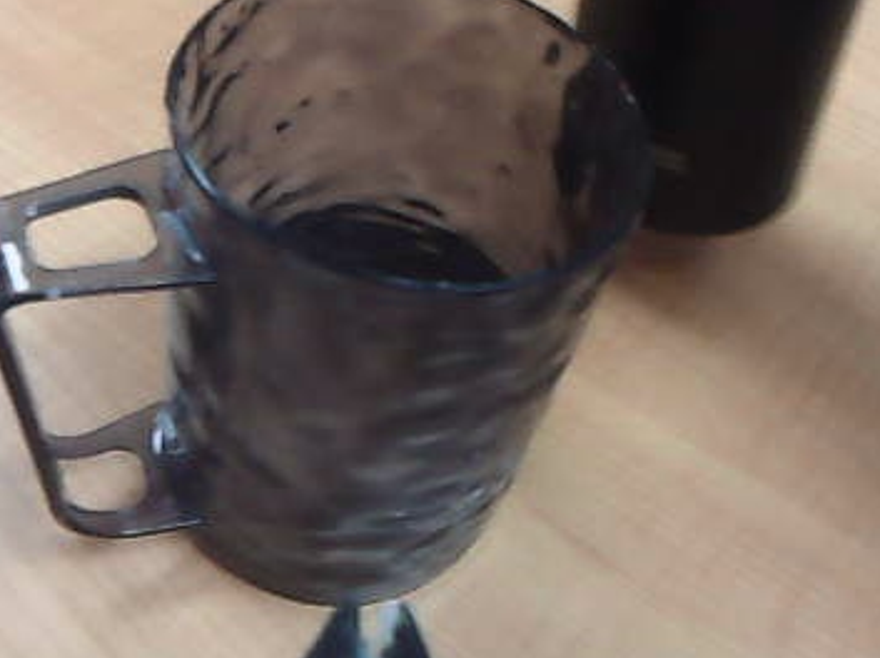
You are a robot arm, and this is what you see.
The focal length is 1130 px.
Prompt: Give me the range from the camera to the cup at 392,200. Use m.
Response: 0.235 meters

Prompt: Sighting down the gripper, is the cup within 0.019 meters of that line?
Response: No

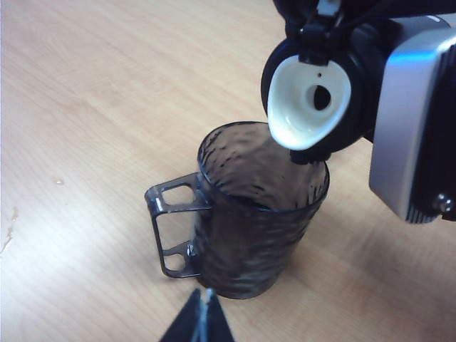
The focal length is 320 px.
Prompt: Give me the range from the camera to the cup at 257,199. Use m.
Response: 0.250 meters

